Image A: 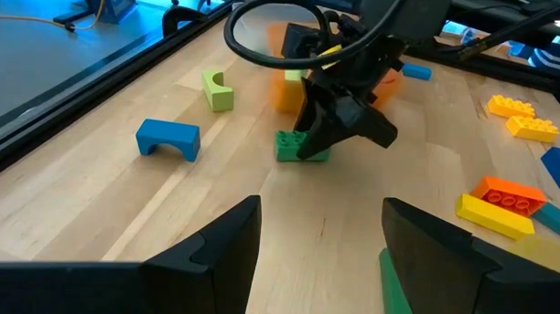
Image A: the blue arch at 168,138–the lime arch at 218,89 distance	0.11 m
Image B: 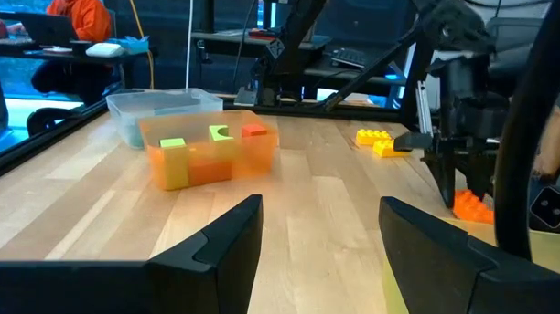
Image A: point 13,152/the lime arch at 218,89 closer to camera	Point 13,152
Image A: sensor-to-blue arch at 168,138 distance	0.32 m
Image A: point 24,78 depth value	1.88 m
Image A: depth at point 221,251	0.06 m
